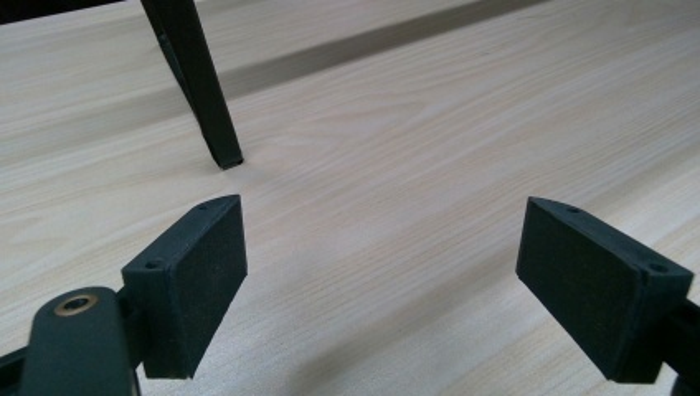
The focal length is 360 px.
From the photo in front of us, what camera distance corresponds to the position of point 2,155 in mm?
229

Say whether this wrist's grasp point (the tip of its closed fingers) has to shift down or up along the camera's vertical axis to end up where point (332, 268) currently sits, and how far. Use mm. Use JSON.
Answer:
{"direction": "down", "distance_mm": 23}

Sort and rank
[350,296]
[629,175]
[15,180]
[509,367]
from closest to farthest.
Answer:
[509,367], [350,296], [629,175], [15,180]

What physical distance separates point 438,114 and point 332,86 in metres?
0.084

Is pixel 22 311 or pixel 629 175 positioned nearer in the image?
pixel 22 311

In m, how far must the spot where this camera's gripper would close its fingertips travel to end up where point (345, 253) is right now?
0.051

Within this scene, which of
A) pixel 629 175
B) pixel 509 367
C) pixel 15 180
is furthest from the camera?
pixel 15 180

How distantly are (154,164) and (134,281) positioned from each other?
6.67 inches

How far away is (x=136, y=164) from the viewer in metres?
0.215

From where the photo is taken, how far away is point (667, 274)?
0.062m

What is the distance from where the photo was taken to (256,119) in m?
0.241

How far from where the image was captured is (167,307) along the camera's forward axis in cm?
6.8

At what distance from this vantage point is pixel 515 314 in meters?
0.136

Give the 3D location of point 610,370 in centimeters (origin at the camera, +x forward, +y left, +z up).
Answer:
(7.1, -5.2, -3.4)

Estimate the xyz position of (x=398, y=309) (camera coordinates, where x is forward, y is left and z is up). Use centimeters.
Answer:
(14.0, -1.9, -4.3)

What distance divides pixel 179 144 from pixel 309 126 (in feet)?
0.273

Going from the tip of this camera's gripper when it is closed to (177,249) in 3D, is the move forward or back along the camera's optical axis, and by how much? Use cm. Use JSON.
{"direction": "back", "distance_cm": 4.1}

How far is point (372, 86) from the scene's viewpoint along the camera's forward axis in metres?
0.265

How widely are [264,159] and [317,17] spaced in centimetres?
23.3

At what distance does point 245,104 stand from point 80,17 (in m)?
0.330

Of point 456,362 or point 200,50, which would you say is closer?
point 456,362

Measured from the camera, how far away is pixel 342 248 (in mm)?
162

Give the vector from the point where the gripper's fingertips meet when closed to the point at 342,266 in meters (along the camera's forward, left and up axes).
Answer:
(0.042, 0.013, -0.022)

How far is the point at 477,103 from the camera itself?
241 millimetres

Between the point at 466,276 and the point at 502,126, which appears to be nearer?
the point at 466,276

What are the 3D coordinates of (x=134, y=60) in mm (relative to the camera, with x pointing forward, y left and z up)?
(325, 197, 126)

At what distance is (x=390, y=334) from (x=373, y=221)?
56mm
